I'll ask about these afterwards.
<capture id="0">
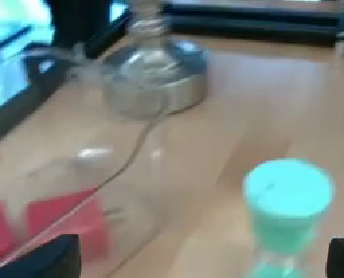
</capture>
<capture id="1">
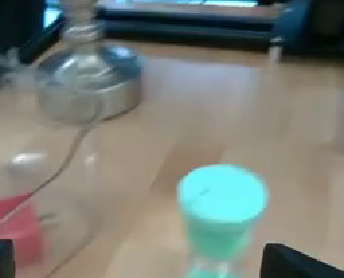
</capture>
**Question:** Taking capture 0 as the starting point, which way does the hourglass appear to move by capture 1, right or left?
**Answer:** left

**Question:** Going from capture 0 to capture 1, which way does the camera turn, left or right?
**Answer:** right

